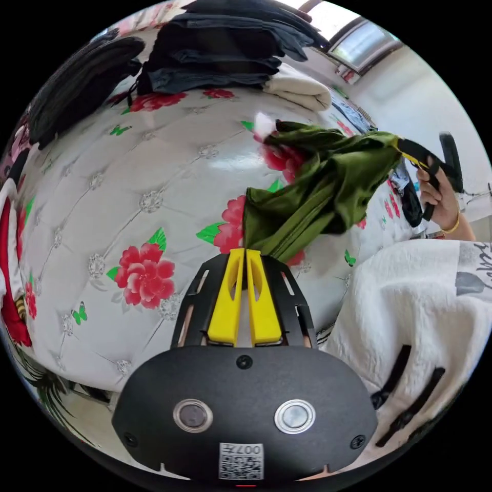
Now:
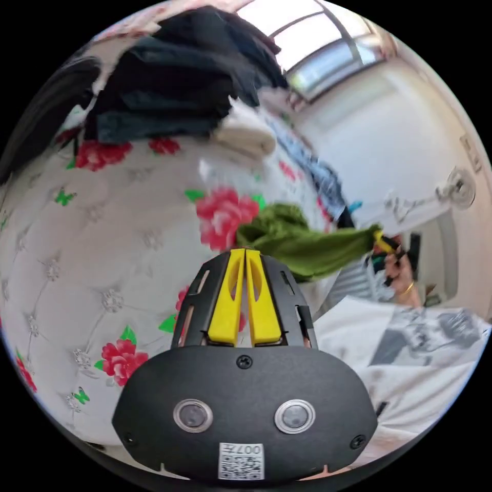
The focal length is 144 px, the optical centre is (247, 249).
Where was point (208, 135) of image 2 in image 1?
[261, 87]
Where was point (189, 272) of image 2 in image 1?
[242, 183]
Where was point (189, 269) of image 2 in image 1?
[243, 181]
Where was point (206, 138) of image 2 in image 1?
[259, 90]
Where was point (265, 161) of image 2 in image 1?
[321, 113]
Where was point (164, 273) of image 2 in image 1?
[214, 180]
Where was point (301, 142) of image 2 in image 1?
[358, 111]
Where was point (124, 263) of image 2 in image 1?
[172, 169]
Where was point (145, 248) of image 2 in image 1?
[197, 157]
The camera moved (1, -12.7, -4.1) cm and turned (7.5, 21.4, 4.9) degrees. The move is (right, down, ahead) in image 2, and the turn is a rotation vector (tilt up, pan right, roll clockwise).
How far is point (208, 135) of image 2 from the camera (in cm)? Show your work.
Match in image 1: (261, 87)
Lens distortion: too large to triangulate
Depth: about 43.2 cm
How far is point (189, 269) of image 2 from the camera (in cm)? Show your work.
Match in image 1: (243, 181)
Lens distortion: too large to triangulate
Depth: about 27.7 cm
